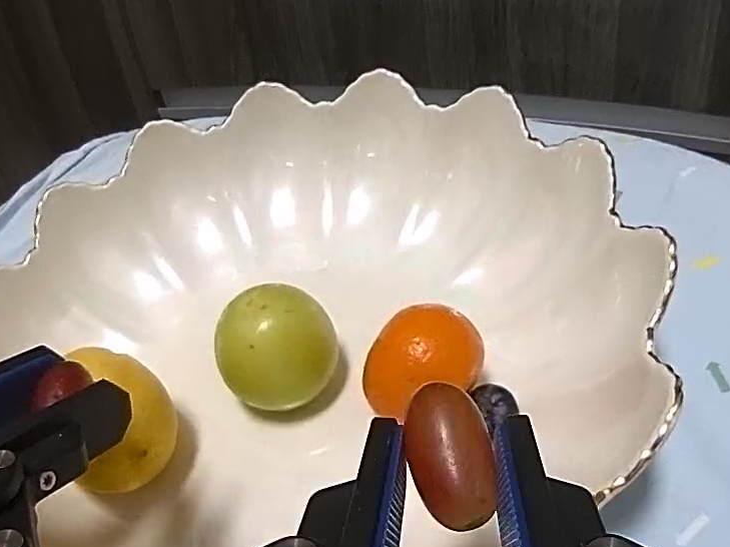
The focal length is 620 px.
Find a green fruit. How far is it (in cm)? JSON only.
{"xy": [274, 332], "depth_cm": 21.3}
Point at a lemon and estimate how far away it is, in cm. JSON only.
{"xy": [146, 449], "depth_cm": 19.1}
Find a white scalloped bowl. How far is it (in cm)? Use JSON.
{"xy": [375, 200], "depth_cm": 29.8}
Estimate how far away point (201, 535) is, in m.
0.197
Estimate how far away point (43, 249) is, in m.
0.246
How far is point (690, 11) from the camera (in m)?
0.417
